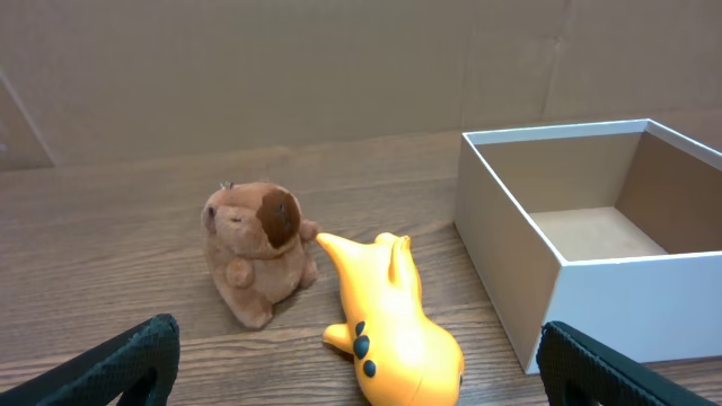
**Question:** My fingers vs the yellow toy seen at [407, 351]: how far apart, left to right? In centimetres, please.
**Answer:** Maybe 2.6 cm right.

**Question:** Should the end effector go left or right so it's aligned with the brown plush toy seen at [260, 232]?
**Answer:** The brown plush toy seen at [260, 232]? left.

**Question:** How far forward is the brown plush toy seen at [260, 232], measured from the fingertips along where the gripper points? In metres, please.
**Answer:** About 0.152 m.

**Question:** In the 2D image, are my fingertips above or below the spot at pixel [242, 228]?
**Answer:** The fingertips appear below the spot at pixel [242, 228] in the 2D image.

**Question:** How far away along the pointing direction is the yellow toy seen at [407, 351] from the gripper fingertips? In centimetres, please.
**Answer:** 7.4 cm or so.

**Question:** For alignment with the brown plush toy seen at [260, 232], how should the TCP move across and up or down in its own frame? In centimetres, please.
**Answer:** Go 7.2 cm left and 5.9 cm down.

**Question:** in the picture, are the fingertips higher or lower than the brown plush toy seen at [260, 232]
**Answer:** In the picture, the fingertips appear lower than the brown plush toy seen at [260, 232].

